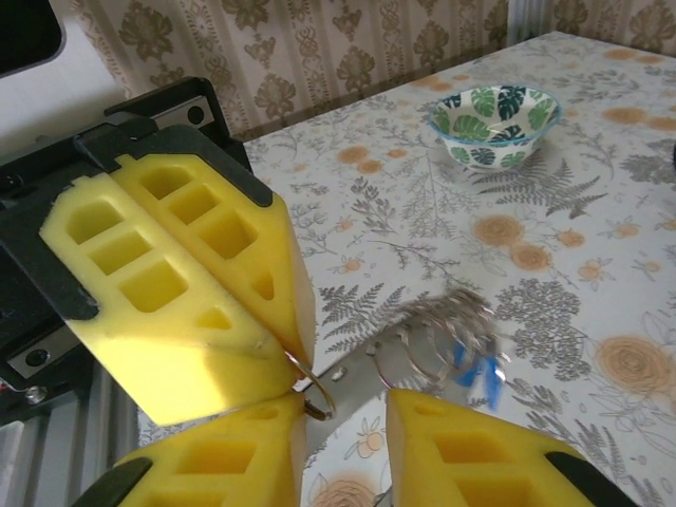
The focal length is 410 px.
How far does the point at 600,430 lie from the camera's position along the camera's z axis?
0.743 feet

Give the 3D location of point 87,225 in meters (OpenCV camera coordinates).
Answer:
(-0.057, -0.006, 0.091)

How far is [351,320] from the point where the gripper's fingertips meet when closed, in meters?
0.226

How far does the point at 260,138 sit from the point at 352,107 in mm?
144

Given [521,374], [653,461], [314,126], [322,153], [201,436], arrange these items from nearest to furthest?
[201,436], [653,461], [521,374], [322,153], [314,126]

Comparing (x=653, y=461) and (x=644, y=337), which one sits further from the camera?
(x=644, y=337)

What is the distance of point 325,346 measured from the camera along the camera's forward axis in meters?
0.305

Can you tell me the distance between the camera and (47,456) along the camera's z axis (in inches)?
11.18

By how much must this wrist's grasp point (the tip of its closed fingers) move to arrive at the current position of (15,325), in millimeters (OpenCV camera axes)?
(-96, -14, 26)

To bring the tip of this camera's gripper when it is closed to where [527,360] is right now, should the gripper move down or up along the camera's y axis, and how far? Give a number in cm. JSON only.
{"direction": "down", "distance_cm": 3.4}

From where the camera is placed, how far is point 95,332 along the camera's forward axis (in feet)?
0.242

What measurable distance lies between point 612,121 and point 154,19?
57.4cm

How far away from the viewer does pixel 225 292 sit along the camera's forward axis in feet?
0.266

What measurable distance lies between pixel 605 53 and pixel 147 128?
0.682 meters

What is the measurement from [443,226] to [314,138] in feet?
0.850

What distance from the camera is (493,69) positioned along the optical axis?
614 mm

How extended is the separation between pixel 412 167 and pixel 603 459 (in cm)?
32.4

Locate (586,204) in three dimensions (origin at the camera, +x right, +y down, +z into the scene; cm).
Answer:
(21.6, -4.3, 36.0)

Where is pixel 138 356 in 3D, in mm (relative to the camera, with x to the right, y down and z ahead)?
(-37, 19, 75)

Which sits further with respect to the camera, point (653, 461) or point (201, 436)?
point (653, 461)

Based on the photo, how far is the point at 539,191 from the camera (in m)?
0.386

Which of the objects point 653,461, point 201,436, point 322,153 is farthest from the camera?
point 322,153

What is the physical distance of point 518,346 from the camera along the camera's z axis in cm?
27.4

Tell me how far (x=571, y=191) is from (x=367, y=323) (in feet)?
0.758

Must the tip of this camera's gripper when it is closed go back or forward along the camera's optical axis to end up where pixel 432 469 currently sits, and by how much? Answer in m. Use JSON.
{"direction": "back", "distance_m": 0.034}

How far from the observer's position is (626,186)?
14.43 inches

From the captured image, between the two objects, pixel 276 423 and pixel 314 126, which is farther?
pixel 314 126
